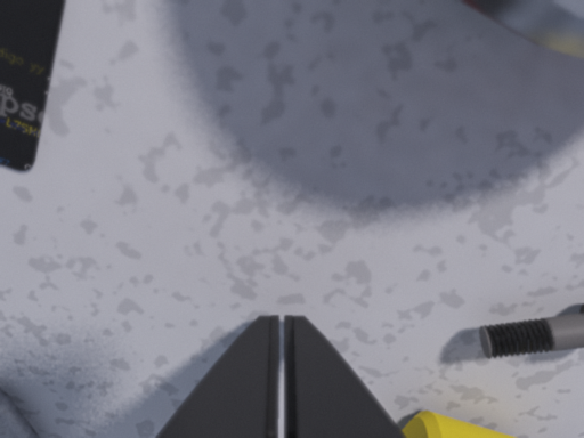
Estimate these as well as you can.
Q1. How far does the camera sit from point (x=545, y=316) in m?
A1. 0.121

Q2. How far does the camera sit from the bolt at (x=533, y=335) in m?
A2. 0.113

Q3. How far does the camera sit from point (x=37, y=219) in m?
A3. 0.108

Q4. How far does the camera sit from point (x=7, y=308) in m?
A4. 0.122

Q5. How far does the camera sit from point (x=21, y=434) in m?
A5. 0.139

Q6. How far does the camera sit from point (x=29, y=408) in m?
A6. 0.143

